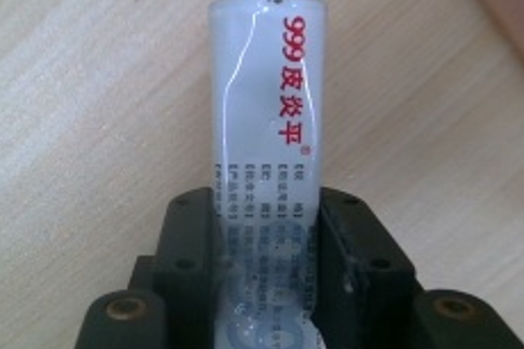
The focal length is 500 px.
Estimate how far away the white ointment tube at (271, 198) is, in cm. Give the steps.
Real size ~ 2.0 cm
Edge pixels: (212, 197), (317, 200)
Size in pixels = sqrt((317 - 212)**2 + (200 - 197)**2) = 105 px
Distance from the camera = focal length * real size / size in pixels = 500 * 2.0 / 105 = 9.5 cm
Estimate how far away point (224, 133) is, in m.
0.094
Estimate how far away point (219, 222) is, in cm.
9.6
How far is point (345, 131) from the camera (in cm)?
13.4
